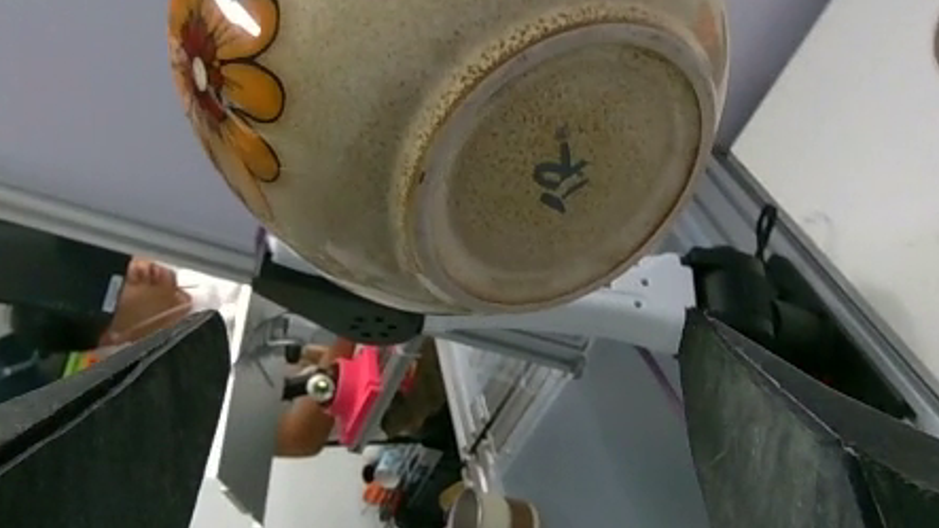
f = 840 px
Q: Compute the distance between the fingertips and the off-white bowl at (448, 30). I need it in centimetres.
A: 5.3 centimetres
